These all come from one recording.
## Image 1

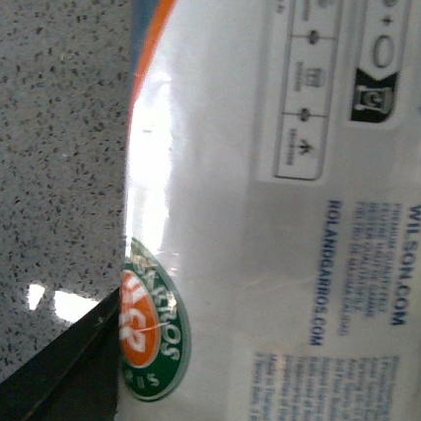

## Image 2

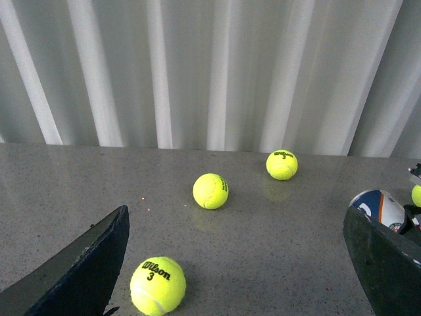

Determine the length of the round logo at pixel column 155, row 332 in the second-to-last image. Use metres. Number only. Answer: 0.026
